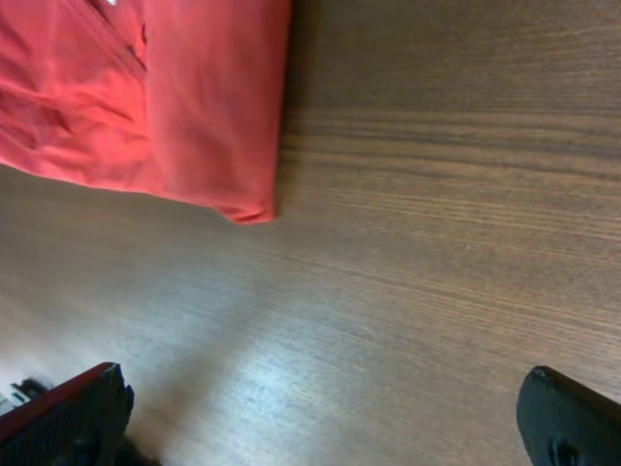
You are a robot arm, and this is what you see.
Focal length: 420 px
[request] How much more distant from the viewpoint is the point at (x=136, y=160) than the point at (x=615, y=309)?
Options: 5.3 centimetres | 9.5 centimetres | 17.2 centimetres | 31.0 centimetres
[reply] 17.2 centimetres
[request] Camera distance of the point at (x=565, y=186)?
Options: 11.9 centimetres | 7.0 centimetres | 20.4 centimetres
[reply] 20.4 centimetres
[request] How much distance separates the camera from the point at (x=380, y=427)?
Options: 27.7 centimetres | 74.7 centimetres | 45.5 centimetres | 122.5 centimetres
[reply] 27.7 centimetres
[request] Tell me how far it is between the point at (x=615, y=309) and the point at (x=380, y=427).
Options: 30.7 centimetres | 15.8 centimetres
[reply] 15.8 centimetres
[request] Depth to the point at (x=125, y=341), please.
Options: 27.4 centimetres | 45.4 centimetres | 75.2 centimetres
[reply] 45.4 centimetres
